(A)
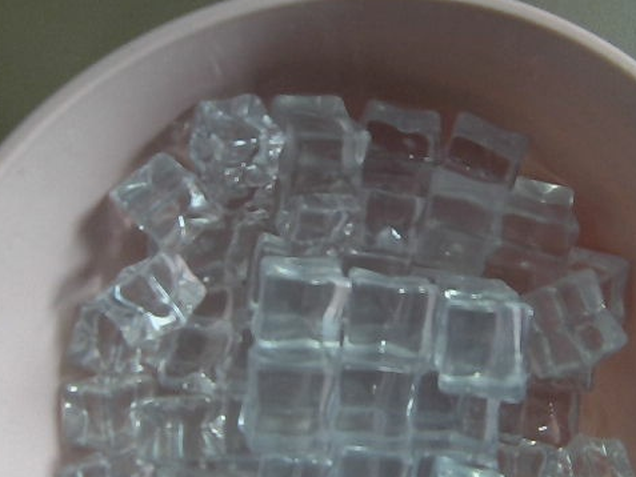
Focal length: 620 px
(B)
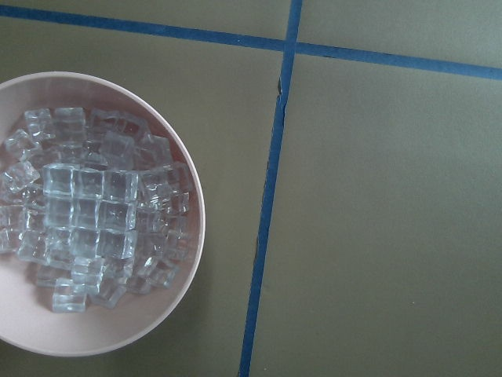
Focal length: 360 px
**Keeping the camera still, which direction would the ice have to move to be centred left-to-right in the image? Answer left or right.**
right

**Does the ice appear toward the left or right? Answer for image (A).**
left

